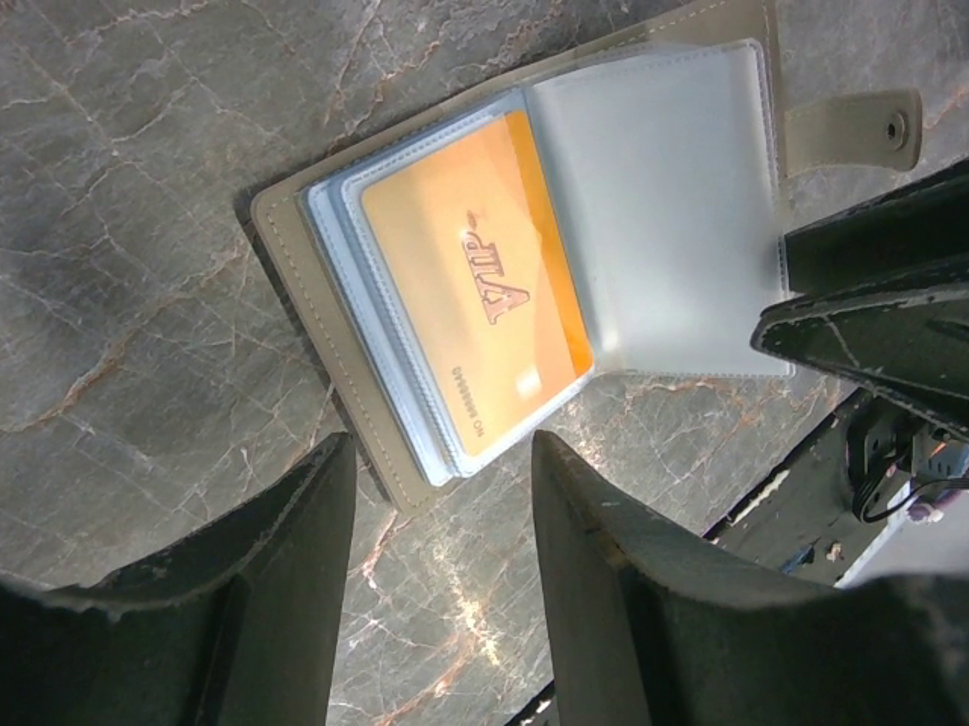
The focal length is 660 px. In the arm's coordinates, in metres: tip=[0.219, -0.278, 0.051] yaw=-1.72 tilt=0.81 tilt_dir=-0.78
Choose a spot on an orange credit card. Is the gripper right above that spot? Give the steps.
Orange credit card: at (459, 212)
Spot straight below the gripper: (372, 404)
Error right in the image ≈ 0.024 m
Error up in the image ≈ 0.050 m
Image right, in the arm's axes = (cos(yaw), sin(yaw)) = (cos(-1.72), sin(-1.72)) = (-0.149, -0.989)
Image up, in the arm's axes = (-sin(yaw), cos(yaw)) = (0.989, -0.149)
Move = error right × image right + error up × image up = 0.024 × (-0.149, -0.989) + 0.050 × (0.989, -0.149) = (0.046, -0.031) m
Goal = tip + move = (0.219, -0.278) + (0.046, -0.031) = (0.265, -0.309) m
Distance to move = √(0.046² + (-0.031)²) = 0.055 m
Lined up (within 0.02 m)? 0.055 ≥ 0.02, so no
